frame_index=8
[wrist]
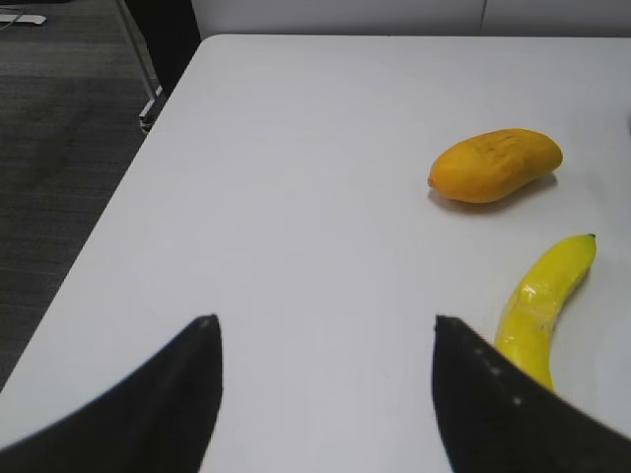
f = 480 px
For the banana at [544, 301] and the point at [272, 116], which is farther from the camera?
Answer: point at [272, 116]
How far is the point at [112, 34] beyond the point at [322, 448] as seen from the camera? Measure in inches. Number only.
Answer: 71.6
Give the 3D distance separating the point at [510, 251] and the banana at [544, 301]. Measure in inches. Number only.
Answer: 3.6
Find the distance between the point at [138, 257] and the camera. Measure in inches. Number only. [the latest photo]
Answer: 16.4
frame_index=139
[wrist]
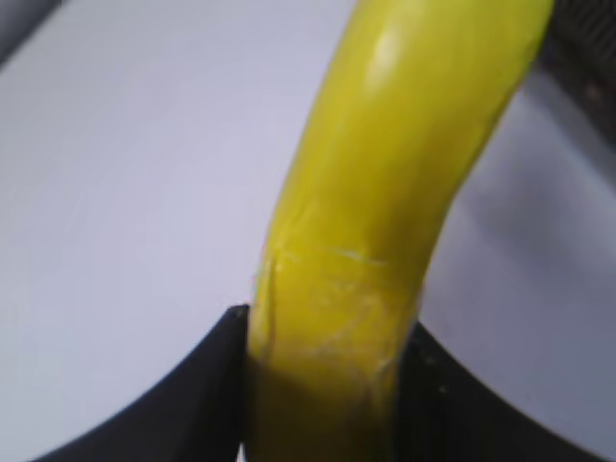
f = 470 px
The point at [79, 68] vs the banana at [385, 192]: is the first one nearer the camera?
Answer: no
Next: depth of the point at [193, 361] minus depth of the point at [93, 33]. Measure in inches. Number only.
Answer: -9.6
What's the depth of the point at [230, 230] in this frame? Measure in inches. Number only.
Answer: 11.8
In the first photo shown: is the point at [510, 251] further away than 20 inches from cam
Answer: no
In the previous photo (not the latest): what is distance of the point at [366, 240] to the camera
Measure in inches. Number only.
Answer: 16.7
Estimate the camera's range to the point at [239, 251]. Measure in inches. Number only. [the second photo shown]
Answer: 11.7
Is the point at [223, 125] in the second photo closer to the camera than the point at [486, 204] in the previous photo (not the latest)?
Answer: yes
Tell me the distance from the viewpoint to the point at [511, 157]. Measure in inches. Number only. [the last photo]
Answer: 9.6
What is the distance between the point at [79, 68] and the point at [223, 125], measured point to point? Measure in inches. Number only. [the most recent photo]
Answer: 4.9
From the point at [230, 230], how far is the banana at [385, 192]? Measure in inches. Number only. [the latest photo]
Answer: 8.8
